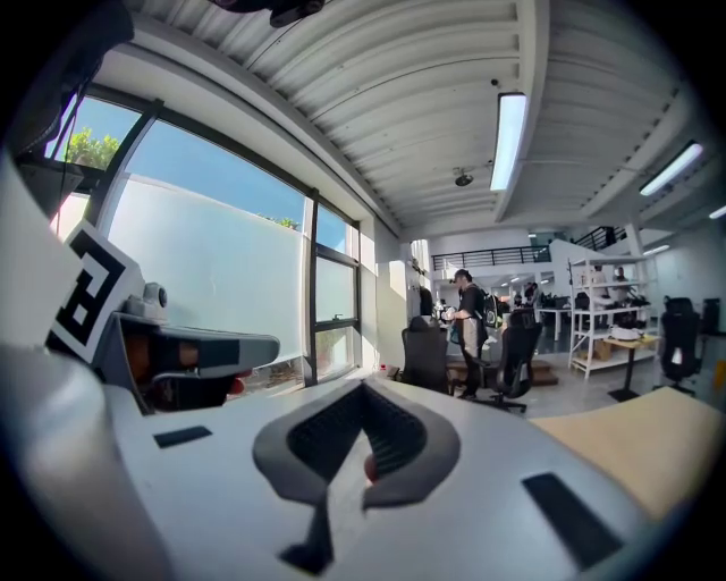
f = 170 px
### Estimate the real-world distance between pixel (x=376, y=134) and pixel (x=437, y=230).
205 cm

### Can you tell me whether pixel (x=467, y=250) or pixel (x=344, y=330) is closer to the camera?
Pixel (x=344, y=330)

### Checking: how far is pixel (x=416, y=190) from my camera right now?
210 cm

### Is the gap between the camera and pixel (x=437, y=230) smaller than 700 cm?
Yes

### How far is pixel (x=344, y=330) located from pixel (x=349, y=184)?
183 cm

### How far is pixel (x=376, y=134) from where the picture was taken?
126 cm

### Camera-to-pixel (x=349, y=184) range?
176 cm

